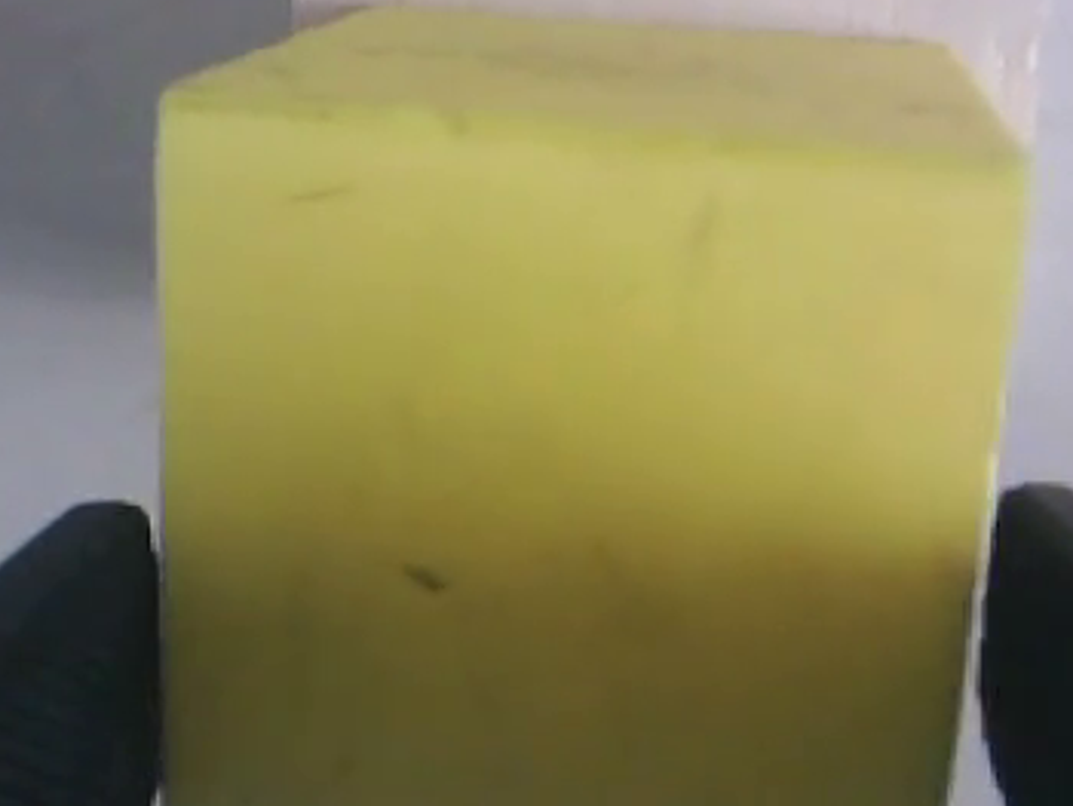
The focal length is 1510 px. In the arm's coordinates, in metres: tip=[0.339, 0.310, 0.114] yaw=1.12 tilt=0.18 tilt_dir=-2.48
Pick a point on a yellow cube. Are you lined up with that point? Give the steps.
Yellow cube: at (590, 338)
Where the gripper would land: (574, 611)
Gap right in the image ~ 0.002 m
Gap up in the image ~ 0.028 m
Image right, in the arm's axes = (cos(yaw), sin(yaw)) = (cos(1.12), sin(1.12)) = (0.436, 0.900)
Image up, in the arm's axes = (-sin(yaw), cos(yaw)) = (-0.900, 0.436)
Move = gap right * image right + gap up * image up = 0.002 * (0.436, 0.900) + 0.028 * (-0.900, 0.436) = (-0.024, 0.014) m
Goal = tip + move = (0.339, 0.310) + (-0.024, 0.014) = (0.315, 0.324) m
Distance to move = sqrt((-0.024)**2 + 0.014**2) = 0.028 m
Lined up (within 0.02 m)? 0.028 >= 0.02, so no
